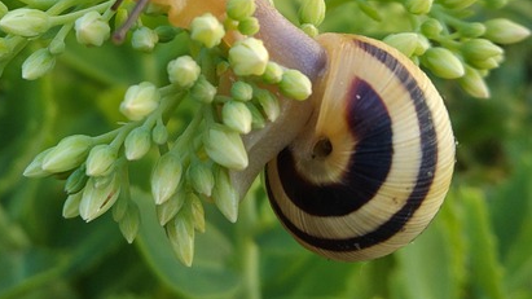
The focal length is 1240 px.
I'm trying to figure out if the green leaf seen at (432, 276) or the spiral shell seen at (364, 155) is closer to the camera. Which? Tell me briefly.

Looks like the spiral shell.

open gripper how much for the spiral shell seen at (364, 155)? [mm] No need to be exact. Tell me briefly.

Probably around 20 mm.

